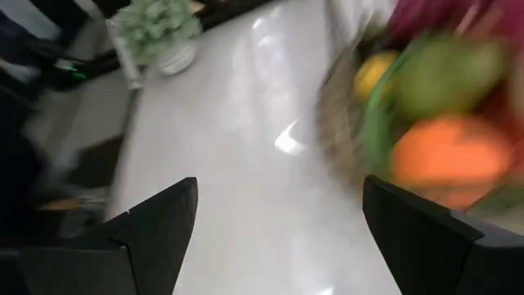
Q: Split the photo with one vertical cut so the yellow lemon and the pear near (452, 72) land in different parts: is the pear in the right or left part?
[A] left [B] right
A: [B]
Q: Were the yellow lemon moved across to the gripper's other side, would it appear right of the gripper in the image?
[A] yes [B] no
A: [B]
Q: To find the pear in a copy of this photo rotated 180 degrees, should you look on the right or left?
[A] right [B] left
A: [B]
